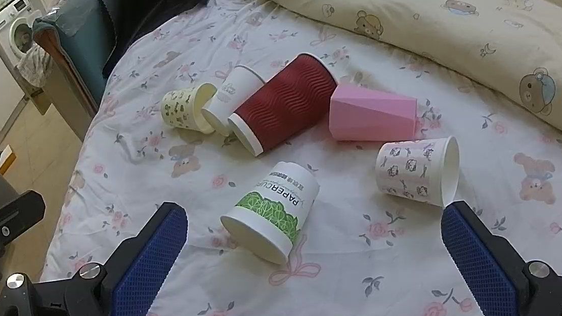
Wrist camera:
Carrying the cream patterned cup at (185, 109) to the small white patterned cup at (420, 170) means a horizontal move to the right in the frame.
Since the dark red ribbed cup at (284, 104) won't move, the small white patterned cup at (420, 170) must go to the left in the image to meet it.
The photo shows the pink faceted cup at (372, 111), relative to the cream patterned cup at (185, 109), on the right.
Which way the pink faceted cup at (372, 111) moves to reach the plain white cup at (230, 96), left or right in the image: left.
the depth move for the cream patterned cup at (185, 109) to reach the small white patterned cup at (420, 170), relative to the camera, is closer
